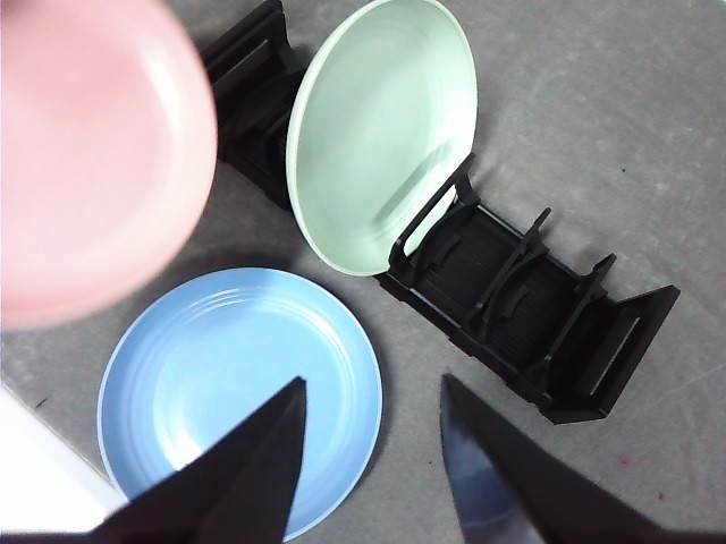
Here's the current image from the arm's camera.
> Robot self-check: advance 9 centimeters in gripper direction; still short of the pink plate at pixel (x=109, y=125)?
Yep.
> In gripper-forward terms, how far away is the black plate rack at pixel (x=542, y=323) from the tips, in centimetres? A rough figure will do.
29
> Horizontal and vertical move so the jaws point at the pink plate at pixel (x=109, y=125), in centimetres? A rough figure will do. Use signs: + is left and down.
[+15, -4]
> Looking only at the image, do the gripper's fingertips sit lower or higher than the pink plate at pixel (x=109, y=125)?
Lower.
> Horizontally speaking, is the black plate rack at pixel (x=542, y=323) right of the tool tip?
Yep.
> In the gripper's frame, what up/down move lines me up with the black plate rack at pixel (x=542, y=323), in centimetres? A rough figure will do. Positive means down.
+13
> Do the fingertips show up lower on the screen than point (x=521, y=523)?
Nope.
